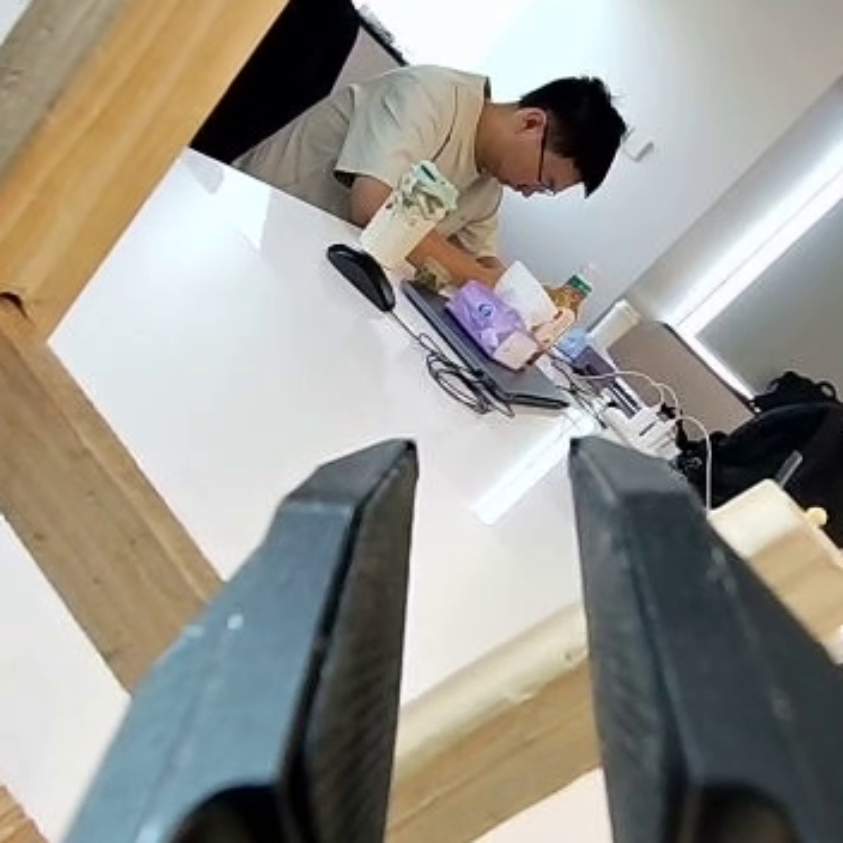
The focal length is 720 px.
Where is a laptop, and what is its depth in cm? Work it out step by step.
Pixel: (520, 386)
Edge pixels: (408, 299), (551, 408)
Span in the image = sqrt((551 - 408)^2 + (408 - 299)^2) = 180 px
True span: about 27.2 cm
Distance from the camera = focal length * true span / span in the image = 720 * 27.2 / 180 = 108.8 cm
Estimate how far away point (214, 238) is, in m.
0.658
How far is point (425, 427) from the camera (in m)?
0.699
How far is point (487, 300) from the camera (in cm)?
103.9
